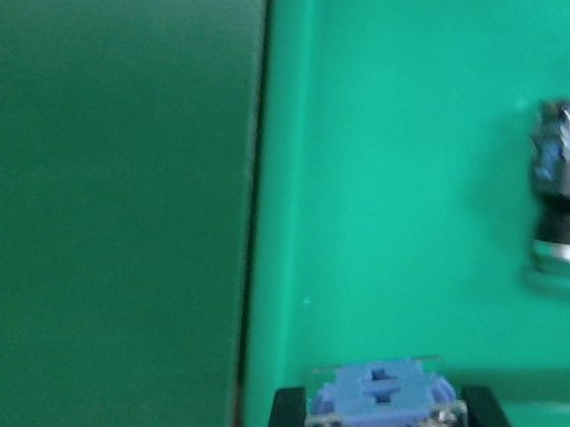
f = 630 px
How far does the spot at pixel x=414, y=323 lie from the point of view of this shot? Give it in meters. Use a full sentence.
In this image, the depth of the spot at pixel x=414, y=323 is roughly 0.270 meters.
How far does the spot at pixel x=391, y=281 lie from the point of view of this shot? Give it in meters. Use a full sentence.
In this image, the depth of the spot at pixel x=391, y=281 is roughly 0.266 meters.
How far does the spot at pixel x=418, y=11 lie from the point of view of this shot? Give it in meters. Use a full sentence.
In this image, the depth of the spot at pixel x=418, y=11 is roughly 0.247 meters.
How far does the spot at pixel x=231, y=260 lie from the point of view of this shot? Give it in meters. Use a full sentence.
In this image, the depth of the spot at pixel x=231, y=260 is roughly 0.184 meters.
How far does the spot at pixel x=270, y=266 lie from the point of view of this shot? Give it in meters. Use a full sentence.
In this image, the depth of the spot at pixel x=270, y=266 is roughly 0.235 meters.
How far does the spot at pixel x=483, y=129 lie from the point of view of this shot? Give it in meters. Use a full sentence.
In this image, the depth of the spot at pixel x=483, y=129 is roughly 0.257 meters.
